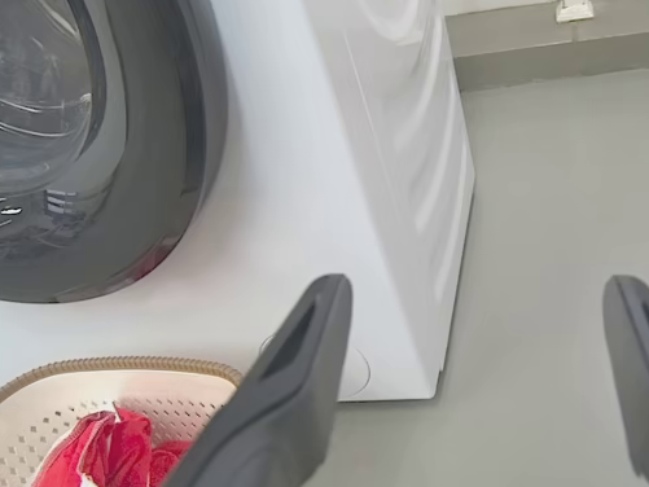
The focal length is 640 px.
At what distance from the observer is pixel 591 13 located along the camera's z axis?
1193 mm

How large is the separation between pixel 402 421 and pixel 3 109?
46.0cm

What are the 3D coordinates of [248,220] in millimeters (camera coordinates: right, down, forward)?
(-61, -18, 546)

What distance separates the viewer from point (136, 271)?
0.565 metres

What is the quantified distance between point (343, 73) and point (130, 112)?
0.151 meters

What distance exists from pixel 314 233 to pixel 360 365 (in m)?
0.160

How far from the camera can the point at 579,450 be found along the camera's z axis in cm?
56.6

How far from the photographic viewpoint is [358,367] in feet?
2.050

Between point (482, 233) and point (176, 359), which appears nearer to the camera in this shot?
point (176, 359)

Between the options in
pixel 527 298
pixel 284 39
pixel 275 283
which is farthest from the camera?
pixel 527 298

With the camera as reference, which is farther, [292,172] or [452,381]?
[452,381]

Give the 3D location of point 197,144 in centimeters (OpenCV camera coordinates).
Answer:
(-8.6, -6.9, 47.0)

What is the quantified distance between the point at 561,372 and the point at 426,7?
44.4cm

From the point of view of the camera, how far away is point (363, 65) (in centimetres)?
51.6

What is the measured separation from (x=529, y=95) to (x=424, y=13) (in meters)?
0.556

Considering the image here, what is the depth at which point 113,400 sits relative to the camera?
68.4 cm

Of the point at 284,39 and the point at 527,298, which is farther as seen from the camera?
the point at 527,298

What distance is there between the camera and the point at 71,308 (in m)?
0.678

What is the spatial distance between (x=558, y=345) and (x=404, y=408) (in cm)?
18.4

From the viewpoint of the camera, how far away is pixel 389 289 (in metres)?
0.555

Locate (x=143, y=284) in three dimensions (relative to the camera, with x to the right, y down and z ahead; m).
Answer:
(-0.163, 0.038, 0.629)

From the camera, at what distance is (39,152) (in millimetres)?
584

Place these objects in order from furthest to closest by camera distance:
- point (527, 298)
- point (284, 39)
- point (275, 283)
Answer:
point (527, 298) → point (275, 283) → point (284, 39)
